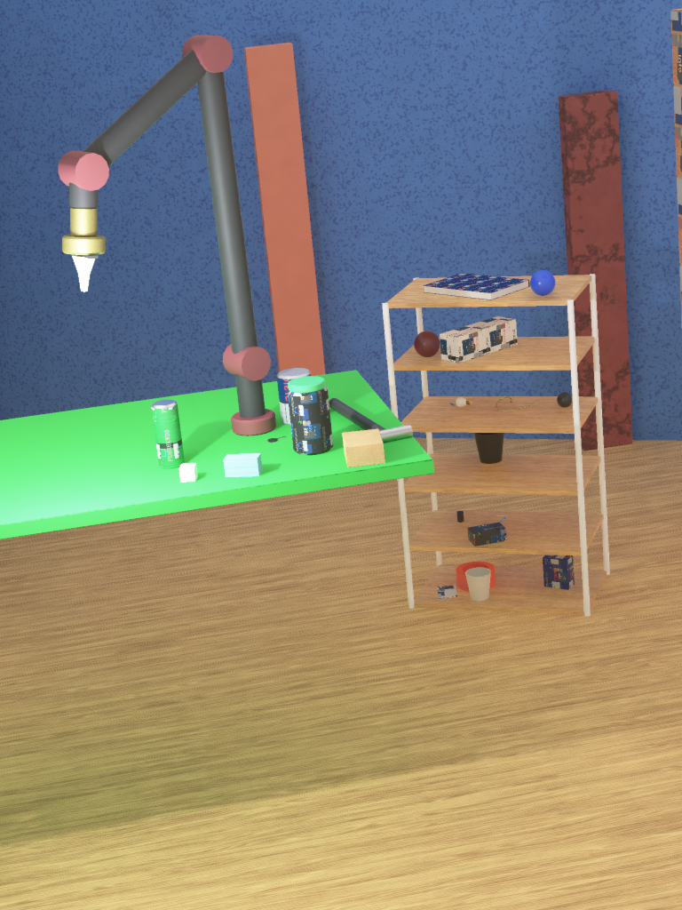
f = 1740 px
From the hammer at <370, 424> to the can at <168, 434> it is 0.42 m.
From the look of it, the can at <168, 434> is 3.50 m from the camera.
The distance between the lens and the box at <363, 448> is 3.42 m.
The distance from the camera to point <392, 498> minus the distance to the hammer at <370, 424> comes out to 2.21 m.
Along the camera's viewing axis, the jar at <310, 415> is 3.50 m out.
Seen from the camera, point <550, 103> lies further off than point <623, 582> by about 0.94 m.
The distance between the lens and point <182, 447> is 3.54 m.
